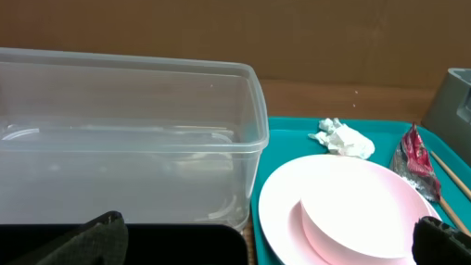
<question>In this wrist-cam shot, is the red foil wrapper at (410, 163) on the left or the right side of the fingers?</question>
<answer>right</answer>
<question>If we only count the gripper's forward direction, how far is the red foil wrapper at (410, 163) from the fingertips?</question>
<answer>24.0 centimeters</answer>
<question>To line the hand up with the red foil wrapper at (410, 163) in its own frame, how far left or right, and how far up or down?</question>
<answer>17.1 centimeters right, then 13.7 centimeters down</answer>
